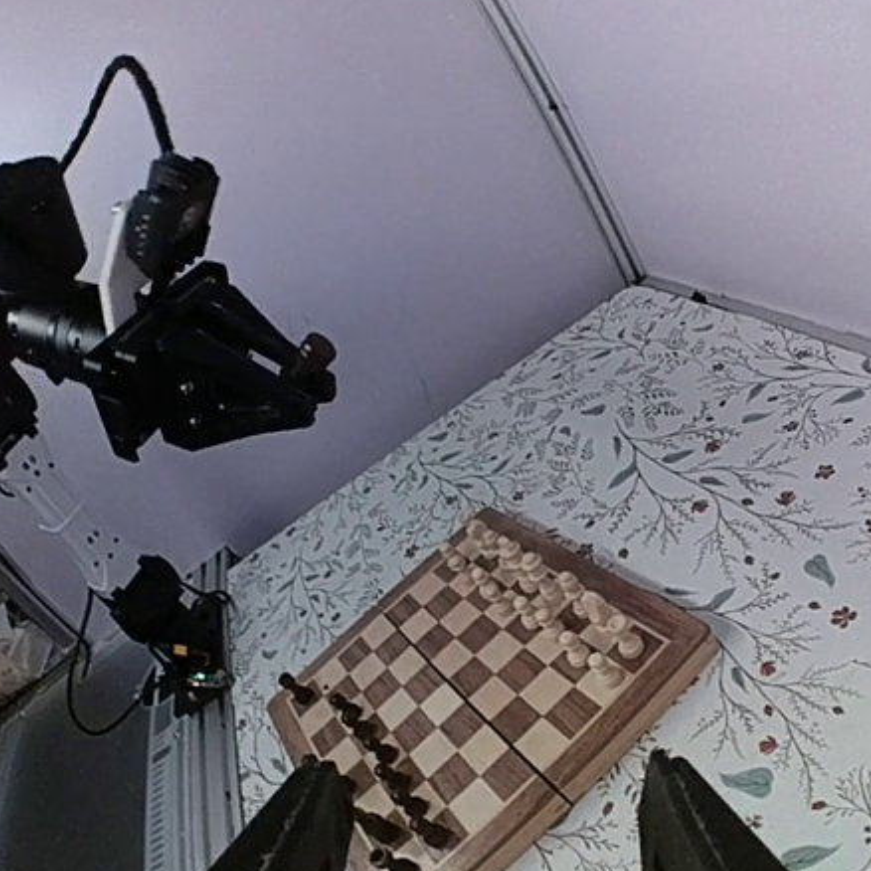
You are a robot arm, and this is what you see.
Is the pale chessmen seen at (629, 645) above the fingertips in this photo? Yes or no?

Yes.

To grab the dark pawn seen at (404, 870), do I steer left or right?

For the dark pawn seen at (404, 870), it's left.

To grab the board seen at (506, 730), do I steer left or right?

For the board seen at (506, 730), it's right.

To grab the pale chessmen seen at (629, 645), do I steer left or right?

For the pale chessmen seen at (629, 645), it's right.

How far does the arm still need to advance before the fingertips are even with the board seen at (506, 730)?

24.6 cm in the pointing direction.

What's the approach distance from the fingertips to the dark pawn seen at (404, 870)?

Roughly 15.8 cm.

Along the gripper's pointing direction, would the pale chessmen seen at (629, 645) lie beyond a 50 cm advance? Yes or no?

No

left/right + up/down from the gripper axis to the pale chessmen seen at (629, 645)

Go 9.7 cm to the right and 21.1 cm down.

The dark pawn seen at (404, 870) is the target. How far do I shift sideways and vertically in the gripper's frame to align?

In the end effector's frame, pointing the fingers straight at the dark pawn seen at (404, 870) calls for a shift of 4.8 cm to the left and 31.0 cm down.

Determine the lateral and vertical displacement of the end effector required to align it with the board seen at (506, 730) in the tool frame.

To line the gripper up with the board seen at (506, 730) in its own frame, it should move 1.7 cm to the right and 26.9 cm down.

